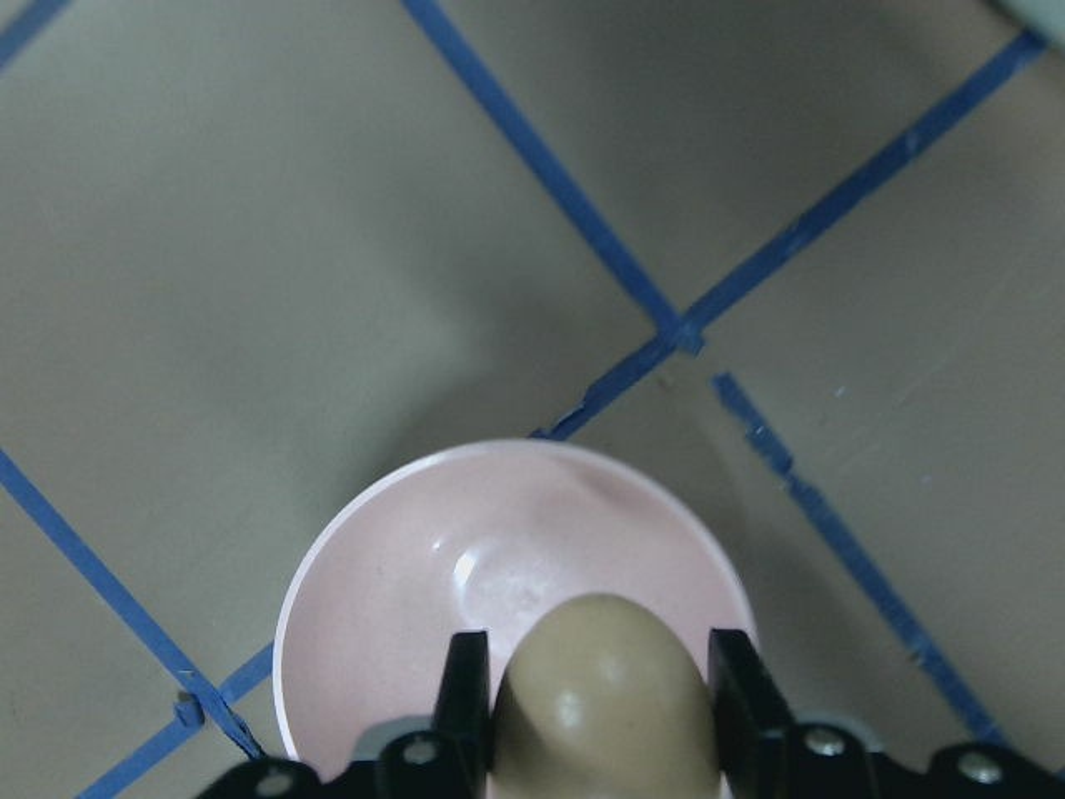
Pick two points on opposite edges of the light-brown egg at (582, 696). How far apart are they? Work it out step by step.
Physical size ≈ 4.1 cm
Opposite edges: (498, 696), (708, 696)
Size in pixels = 708 - 498 = 210 px
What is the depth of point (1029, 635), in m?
0.32
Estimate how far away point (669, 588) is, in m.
0.29
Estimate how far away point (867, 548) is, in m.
0.31
